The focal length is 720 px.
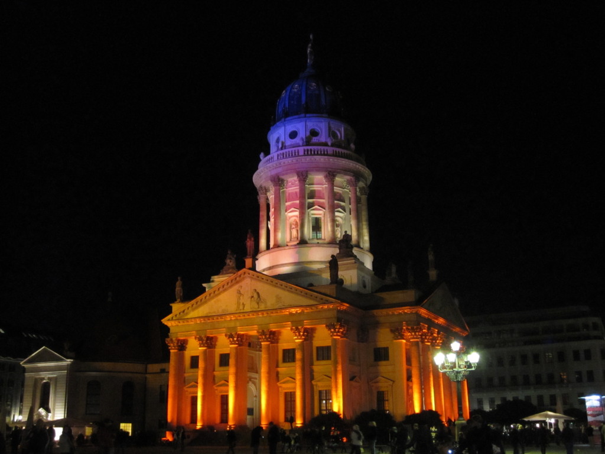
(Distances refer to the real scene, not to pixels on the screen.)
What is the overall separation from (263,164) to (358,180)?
9.54 metres

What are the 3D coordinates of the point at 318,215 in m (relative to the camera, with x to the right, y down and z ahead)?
(1.49, -1.10, 68.25)

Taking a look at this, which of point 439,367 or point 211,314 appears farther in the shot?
point 211,314

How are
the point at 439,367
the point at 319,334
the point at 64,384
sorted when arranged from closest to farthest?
the point at 439,367, the point at 319,334, the point at 64,384

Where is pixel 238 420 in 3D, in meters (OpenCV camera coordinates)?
(-4.94, 15.05, 55.78)

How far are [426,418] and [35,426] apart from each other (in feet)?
120

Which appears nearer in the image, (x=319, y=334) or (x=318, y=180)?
(x=319, y=334)

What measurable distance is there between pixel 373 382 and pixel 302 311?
8391 millimetres

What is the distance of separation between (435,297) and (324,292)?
12346mm

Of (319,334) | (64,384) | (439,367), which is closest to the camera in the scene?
(439,367)

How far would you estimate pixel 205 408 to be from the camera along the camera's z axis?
5797 centimetres

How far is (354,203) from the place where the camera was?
6862 cm

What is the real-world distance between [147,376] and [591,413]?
41.6m

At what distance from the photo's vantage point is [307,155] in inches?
2653

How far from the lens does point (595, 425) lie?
53.4 m

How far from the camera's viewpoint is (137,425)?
70.2m

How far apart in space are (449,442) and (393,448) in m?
6.57

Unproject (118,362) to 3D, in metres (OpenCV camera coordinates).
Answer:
(-18.06, 13.25, 70.38)

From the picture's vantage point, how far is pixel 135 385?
71188 millimetres

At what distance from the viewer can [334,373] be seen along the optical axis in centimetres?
5403

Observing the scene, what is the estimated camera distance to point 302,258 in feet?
213

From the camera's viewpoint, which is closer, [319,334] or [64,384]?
[319,334]

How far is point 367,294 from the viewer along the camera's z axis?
60.5 meters
